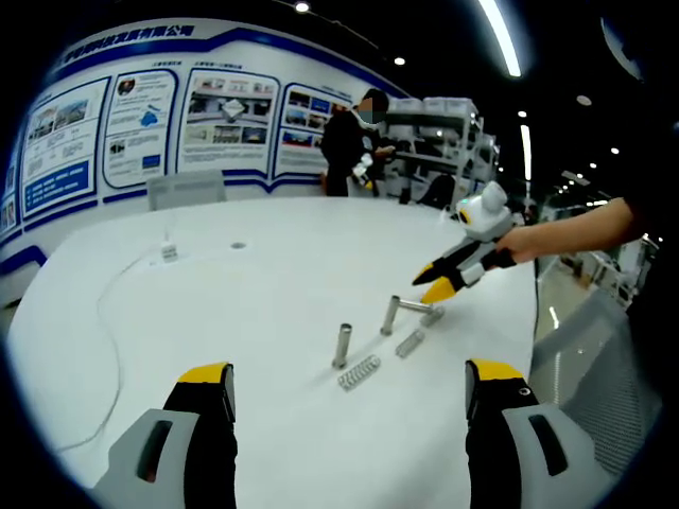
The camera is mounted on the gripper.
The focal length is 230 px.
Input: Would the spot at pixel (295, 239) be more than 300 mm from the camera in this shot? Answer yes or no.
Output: yes
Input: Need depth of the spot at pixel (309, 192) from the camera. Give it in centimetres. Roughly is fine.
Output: 258 cm
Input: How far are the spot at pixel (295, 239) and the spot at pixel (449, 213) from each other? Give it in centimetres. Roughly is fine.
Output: 140 cm
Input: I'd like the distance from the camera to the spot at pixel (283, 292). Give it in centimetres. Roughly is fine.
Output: 35 cm
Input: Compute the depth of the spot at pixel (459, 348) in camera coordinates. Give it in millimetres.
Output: 276 mm
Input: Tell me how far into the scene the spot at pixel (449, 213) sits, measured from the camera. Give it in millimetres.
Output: 1589 mm
